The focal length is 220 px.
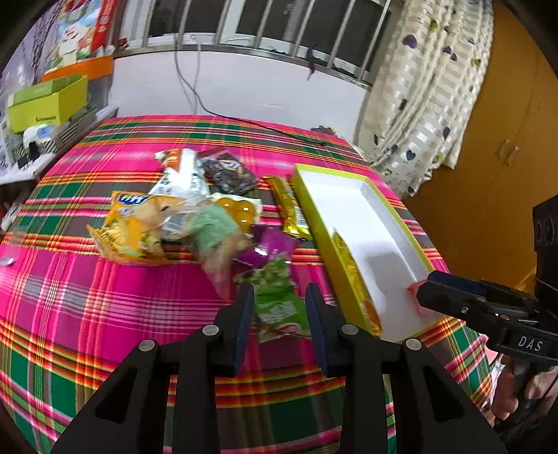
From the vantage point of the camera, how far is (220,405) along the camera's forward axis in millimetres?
120

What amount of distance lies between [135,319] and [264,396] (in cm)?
12.6

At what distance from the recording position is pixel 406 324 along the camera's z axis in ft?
0.670

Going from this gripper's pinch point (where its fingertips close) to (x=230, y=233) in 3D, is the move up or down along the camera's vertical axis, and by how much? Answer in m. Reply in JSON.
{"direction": "up", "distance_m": 0.036}

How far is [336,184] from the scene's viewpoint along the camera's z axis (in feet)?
1.203

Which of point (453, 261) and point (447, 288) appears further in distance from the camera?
point (453, 261)

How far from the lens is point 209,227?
163 mm

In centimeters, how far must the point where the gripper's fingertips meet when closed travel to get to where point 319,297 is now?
3.5

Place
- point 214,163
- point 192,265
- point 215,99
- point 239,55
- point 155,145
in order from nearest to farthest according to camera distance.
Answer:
point 192,265 < point 214,163 < point 155,145 < point 239,55 < point 215,99

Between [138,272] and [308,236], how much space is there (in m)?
0.192

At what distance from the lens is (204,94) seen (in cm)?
62.3

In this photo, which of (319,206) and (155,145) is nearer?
(319,206)

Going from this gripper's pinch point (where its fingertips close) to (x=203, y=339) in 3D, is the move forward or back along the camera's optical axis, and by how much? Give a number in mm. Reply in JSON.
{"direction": "back", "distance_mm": 58}

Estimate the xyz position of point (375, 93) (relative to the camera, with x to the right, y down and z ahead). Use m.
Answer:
(0.374, -0.541, 0.629)

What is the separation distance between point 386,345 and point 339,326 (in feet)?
0.072

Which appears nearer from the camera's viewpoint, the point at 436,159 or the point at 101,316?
the point at 101,316

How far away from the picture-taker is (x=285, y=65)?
591mm

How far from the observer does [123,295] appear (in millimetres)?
155

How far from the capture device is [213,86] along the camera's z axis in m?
0.609

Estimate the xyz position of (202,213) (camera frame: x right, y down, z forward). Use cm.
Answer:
(-6.1, -1.7, 16.6)

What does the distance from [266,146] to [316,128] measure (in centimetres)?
40.5

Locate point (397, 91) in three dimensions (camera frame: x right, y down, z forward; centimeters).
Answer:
(46.2, -55.2, 59.6)

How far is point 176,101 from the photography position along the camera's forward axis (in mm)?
616

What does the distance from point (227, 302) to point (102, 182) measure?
0.271 m

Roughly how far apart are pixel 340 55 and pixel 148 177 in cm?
84.5

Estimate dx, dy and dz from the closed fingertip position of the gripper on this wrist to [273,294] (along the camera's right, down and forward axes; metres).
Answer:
(-0.003, 0.009, 0.025)

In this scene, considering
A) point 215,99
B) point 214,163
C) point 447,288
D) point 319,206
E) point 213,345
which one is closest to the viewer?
point 213,345
